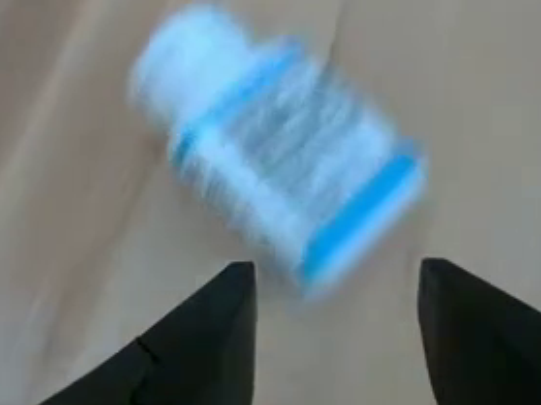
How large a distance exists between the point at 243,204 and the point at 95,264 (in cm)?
5.4

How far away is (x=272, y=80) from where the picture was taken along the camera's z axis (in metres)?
0.177

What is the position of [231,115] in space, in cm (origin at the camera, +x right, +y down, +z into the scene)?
(-1.1, -2.4, 17.2)

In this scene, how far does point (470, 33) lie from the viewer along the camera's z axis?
0.784 ft

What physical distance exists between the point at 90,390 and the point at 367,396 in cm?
14.2

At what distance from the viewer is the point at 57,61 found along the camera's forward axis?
0.700 feet

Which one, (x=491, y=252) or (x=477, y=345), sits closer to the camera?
(x=477, y=345)

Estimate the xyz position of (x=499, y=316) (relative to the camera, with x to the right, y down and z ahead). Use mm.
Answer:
(30, 15, 81)

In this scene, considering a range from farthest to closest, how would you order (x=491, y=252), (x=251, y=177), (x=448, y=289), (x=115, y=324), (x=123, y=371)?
1. (x=491, y=252)
2. (x=115, y=324)
3. (x=251, y=177)
4. (x=448, y=289)
5. (x=123, y=371)

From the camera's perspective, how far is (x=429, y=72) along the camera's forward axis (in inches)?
9.10

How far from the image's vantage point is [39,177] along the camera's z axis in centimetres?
20.0

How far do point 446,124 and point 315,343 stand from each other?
9.2 cm

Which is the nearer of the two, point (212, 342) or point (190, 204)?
point (212, 342)

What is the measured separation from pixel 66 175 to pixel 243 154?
0.216 ft

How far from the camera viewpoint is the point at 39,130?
205 mm

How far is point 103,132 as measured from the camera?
20.7 centimetres

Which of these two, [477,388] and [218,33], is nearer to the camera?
[477,388]

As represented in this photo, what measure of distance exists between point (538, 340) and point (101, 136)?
0.535 feet

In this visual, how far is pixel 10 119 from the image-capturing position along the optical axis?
205mm

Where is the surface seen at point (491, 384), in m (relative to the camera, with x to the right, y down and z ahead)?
(0.027, 0.022, 0.078)

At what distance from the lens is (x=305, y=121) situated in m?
0.174

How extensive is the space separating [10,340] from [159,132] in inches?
3.09

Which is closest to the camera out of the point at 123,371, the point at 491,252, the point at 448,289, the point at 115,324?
the point at 123,371
